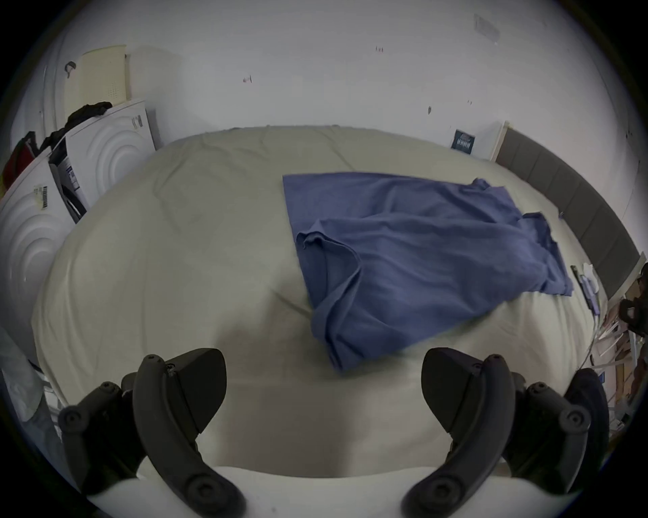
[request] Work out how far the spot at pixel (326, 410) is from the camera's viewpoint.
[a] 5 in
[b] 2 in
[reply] [a]
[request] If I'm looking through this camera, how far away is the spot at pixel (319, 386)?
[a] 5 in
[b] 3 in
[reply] [a]
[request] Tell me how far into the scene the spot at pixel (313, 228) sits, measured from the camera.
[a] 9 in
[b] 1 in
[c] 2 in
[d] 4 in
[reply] [a]
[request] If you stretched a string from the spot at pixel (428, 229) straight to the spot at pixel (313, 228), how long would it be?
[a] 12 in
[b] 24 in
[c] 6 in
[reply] [c]
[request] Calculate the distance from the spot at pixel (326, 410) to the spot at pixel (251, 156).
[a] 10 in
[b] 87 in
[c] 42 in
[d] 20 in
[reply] [d]
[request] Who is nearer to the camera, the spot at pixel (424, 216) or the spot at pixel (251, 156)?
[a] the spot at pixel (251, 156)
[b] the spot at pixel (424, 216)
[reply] [b]
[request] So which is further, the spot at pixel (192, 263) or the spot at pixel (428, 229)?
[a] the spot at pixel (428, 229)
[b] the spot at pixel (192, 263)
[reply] [a]
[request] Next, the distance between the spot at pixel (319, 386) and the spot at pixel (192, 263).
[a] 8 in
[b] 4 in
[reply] [a]
